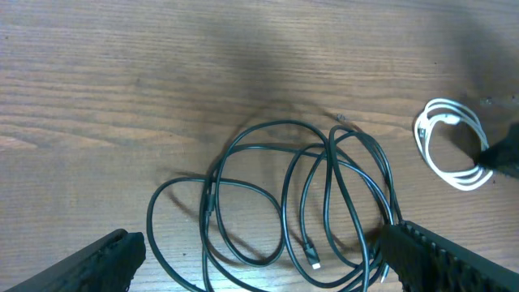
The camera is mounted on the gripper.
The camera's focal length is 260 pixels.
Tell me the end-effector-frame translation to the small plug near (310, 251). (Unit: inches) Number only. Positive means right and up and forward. (+2.1, -5.9, +5.1)
